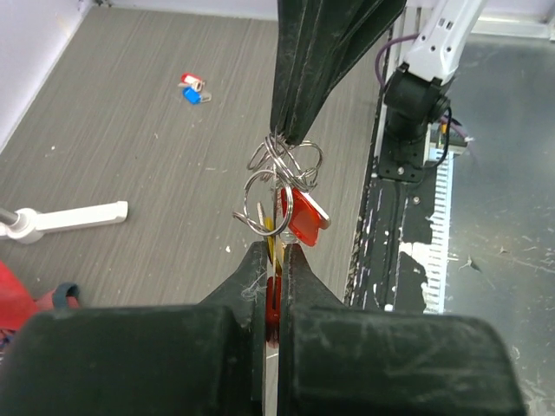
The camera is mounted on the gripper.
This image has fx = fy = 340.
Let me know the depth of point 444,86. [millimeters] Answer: 451 mm
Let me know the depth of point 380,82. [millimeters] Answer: 631 mm
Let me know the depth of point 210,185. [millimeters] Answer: 589 mm
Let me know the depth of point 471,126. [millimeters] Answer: 581 mm
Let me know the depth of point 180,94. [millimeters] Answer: 676 mm
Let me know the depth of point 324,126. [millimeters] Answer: 612 mm
